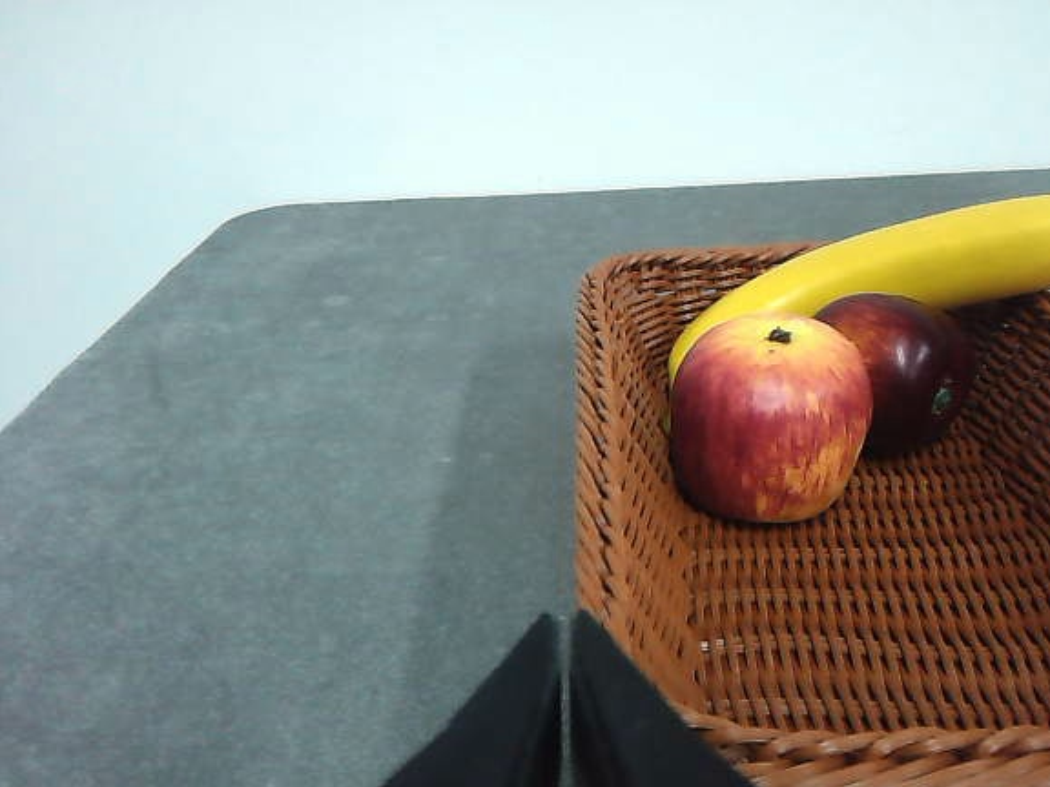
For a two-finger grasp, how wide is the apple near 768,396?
6.8 cm.
